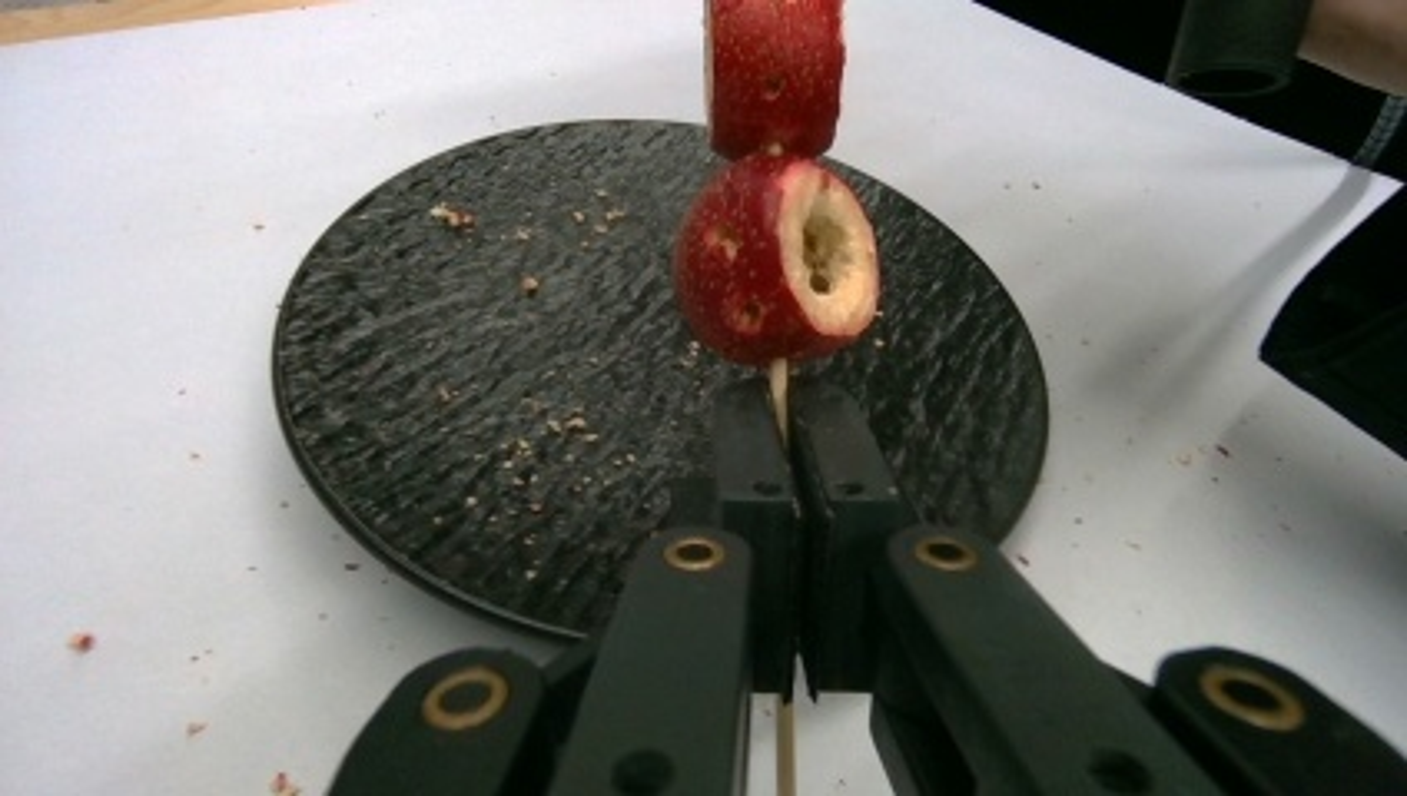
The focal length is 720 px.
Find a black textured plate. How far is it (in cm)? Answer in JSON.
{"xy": [496, 412], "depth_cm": 18.4}
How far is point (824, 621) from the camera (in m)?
0.077
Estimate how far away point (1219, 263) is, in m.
0.300
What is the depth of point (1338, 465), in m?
0.226
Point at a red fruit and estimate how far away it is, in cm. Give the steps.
Pixel: (774, 247)
Edges: (675, 260), (877, 260)
Size in the image = 877 - 675 = 202 px
True size ~ 2.4 cm
Distance from the camera = focal length * true size / size in the image = 720 * 2.4 / 202 = 8.6 cm
